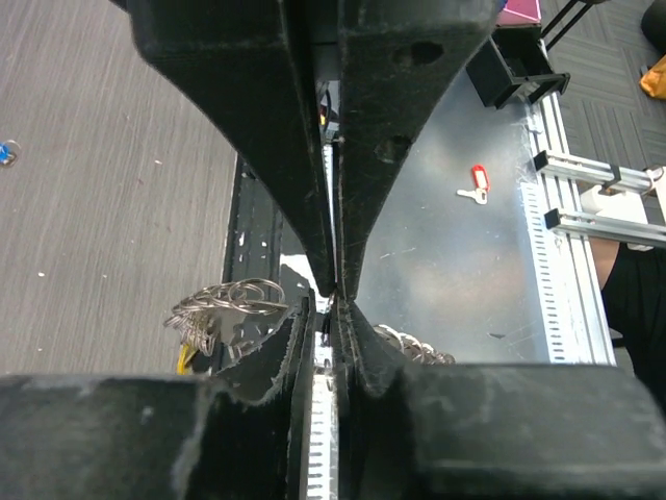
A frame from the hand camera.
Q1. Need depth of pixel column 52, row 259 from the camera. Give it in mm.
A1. 445mm

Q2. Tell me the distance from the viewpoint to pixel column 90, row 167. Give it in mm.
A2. 490mm

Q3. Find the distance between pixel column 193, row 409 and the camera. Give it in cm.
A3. 3.2cm

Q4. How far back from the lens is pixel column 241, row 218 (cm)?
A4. 52.5cm

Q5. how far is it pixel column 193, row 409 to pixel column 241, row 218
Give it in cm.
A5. 50.8cm

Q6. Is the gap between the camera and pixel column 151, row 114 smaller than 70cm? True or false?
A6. true

